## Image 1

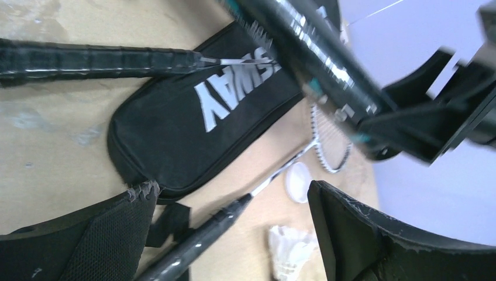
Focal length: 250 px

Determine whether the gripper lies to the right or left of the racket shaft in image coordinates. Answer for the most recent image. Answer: right
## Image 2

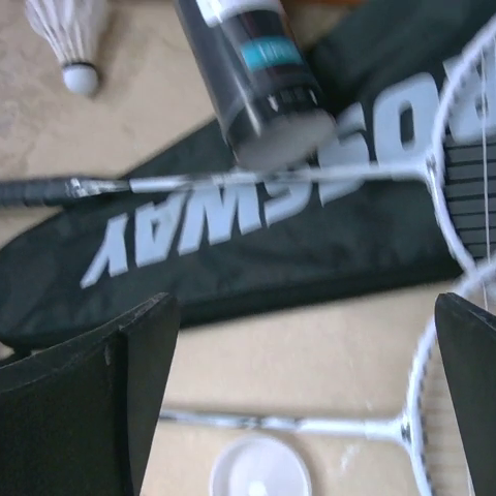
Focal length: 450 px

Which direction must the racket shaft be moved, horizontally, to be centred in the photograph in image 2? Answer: left
